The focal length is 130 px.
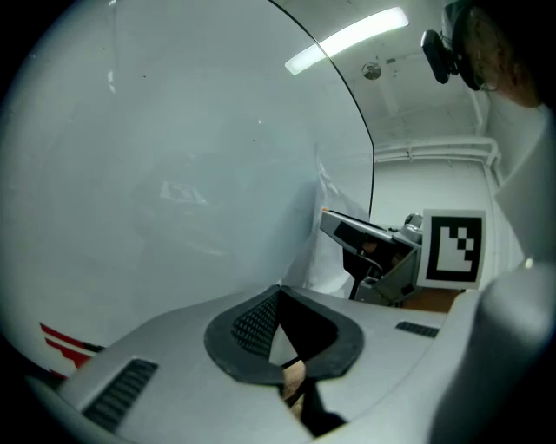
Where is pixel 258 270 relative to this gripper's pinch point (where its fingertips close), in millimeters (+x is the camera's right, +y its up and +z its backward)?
(-29, -1, -30)

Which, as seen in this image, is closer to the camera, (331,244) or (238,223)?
(238,223)

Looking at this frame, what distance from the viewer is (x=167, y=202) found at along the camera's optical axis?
81 millimetres

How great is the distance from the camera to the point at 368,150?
464mm

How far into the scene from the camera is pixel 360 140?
0.380 meters

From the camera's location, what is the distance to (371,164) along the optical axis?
0.492 metres

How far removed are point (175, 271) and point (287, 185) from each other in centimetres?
14.8

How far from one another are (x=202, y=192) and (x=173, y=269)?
68 mm

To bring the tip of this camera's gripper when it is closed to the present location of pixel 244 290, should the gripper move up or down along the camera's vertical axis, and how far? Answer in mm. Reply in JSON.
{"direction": "down", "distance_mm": 21}

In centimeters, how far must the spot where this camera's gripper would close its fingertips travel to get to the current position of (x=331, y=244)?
16.8

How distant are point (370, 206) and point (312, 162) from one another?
1.468ft

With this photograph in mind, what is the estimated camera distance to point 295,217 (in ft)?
0.566

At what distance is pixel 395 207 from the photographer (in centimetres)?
157.5

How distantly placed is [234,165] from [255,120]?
0.201 ft

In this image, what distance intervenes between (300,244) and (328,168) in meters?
0.148

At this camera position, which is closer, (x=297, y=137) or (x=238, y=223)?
(x=238, y=223)

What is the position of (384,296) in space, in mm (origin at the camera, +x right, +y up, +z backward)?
(110, -77, -101)

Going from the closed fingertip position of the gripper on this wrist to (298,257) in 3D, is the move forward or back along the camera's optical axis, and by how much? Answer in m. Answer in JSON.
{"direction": "forward", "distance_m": 0.073}

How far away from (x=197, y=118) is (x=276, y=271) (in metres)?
0.182

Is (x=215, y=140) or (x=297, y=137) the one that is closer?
(x=215, y=140)

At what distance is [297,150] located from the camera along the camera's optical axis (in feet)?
0.542

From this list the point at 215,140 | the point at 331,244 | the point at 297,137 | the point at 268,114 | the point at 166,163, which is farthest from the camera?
the point at 331,244

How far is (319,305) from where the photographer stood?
0.069 m

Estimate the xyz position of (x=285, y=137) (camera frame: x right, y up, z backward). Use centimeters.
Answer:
(1.0, 10.7, -15.0)

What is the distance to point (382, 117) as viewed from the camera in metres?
1.494

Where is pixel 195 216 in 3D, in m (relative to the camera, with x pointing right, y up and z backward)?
(-0.066, 0.004, -0.097)

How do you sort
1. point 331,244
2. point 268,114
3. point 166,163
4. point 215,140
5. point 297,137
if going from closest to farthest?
point 166,163, point 215,140, point 268,114, point 297,137, point 331,244
